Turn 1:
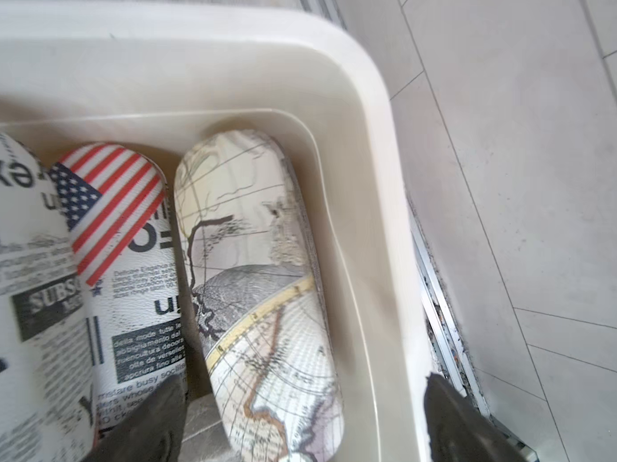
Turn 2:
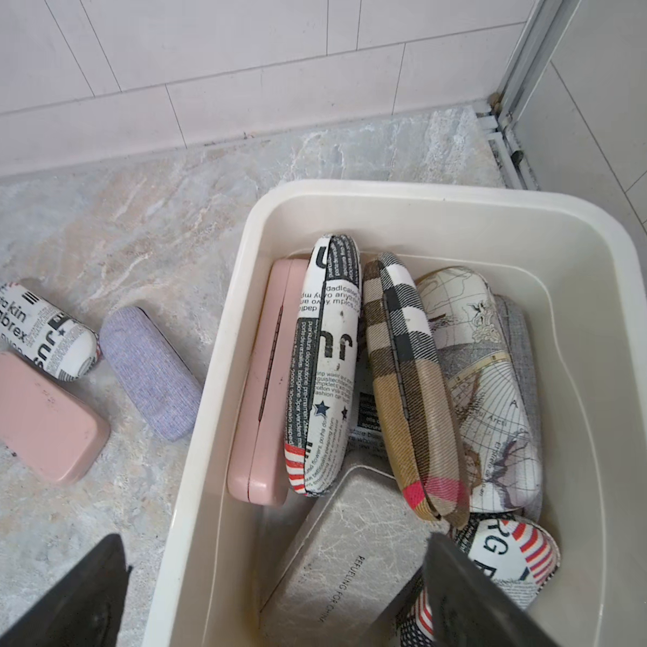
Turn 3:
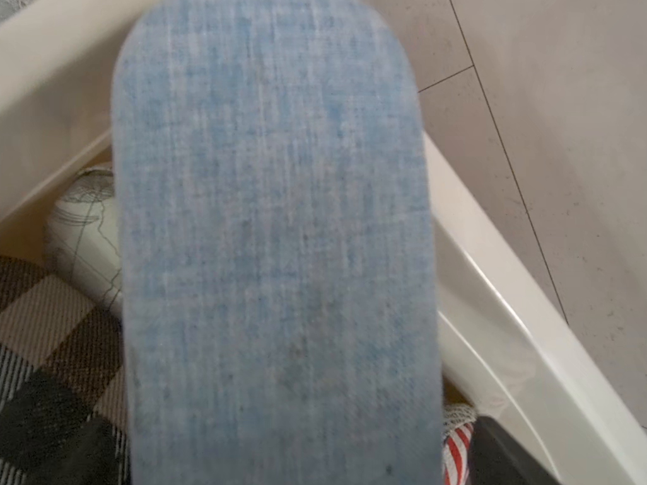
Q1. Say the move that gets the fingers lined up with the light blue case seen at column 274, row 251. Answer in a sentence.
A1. Shift 0.2 centimeters left and 5.0 centimeters up.

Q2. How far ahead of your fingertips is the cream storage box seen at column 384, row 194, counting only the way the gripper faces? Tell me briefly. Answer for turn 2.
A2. Close to 20.0 centimeters.

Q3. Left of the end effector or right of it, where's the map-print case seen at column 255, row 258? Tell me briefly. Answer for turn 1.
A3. Left, as far as I can tell.

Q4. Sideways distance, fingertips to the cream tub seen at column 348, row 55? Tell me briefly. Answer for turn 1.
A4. Best guess: 1.9 centimeters right.

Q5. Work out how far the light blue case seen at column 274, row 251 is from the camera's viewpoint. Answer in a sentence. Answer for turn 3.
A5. The depth is 6.8 centimeters.

